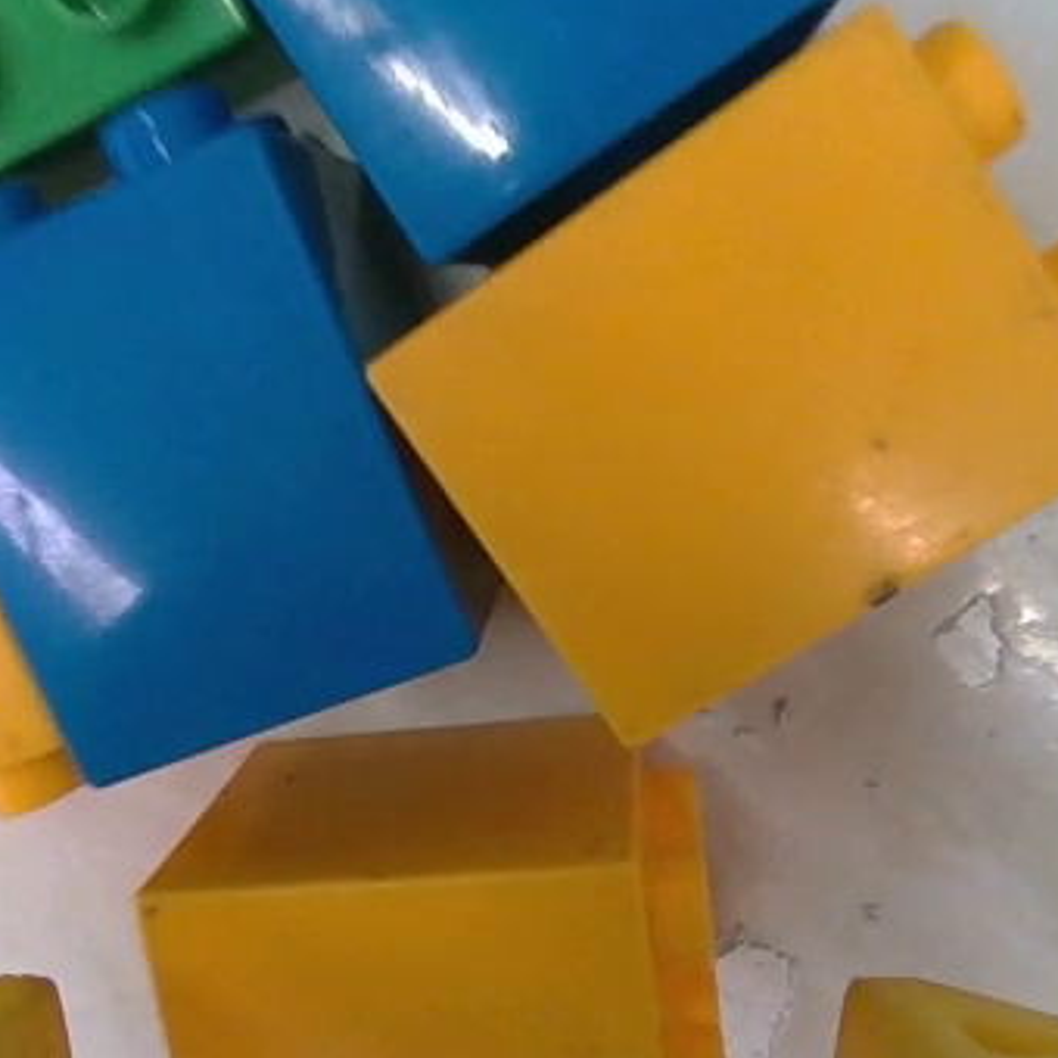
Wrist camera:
Which way would a fan aimed from the small blue plastic brick at pixel (182, 458) at the yellow-orange plastic brick at pixel (757, 378) push the air, left or right as seen by the camera?
Right
Which is horizontally closer to the left edge of the image, the small blue plastic brick at pixel (182, 458) or the yellow-orange plastic brick at pixel (757, 378)?
The small blue plastic brick
